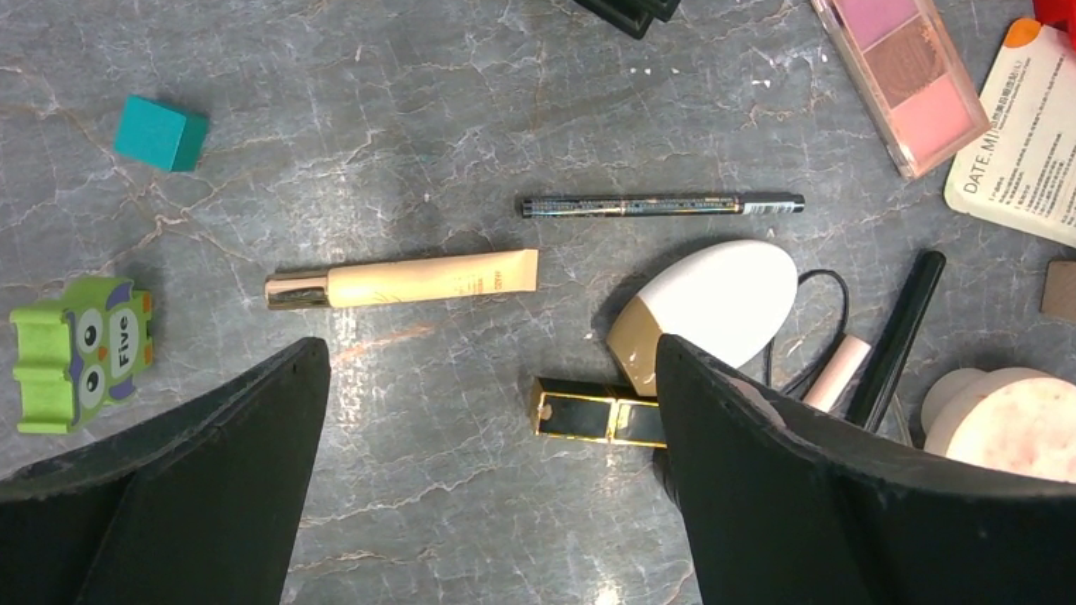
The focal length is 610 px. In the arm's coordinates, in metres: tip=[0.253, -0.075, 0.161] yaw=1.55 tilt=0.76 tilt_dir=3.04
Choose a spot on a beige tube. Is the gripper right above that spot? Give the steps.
Beige tube: pixel (494, 272)
Spot straight below the gripper: (469, 275)
Error right in the picture: about 0.011 m
Error up in the picture: about 0.001 m
Picture right, in the arm's axes = (cos(yaw), sin(yaw)) = (cos(1.55), sin(1.55)) = (0.021, 1.000)
Picture up, in the arm's axes = (-sin(yaw), cos(yaw)) = (-1.000, 0.021)
Move = error right * picture right + error up * picture up = 0.011 * (0.021, 1.000) + 0.001 * (-1.000, 0.021) = (-0.001, 0.011) m
Target = tip + move = (0.253, -0.075) + (-0.001, 0.011) = (0.252, -0.064) m
Length of the move = sqrt((-0.001)^2 + 0.011^2) = 0.011 m
Lined up (within 0.02 m)? 0.011 < 0.02, so yes
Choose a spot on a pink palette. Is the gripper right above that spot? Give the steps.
Pink palette: pixel (876, 9)
Spot straight below the gripper: (469, 275)
Error right in the picture: about 0.195 m
Error up in the picture: about 0.124 m
Picture right, in the arm's axes = (cos(yaw), sin(yaw)) = (cos(1.55), sin(1.55)) = (0.021, 1.000)
Picture up, in the arm's axes = (-sin(yaw), cos(yaw)) = (-1.000, 0.021)
Move = error right * picture right + error up * picture up = 0.195 * (0.021, 1.000) + 0.124 * (-1.000, 0.021) = (-0.120, 0.198) m
Target = tip + move = (0.253, -0.075) + (-0.120, 0.198) = (0.133, 0.123) m
Length of the move = sqrt((-0.120)^2 + 0.198^2) = 0.232 m
Lined up (within 0.02 m)? 0.232 >= 0.02, so no
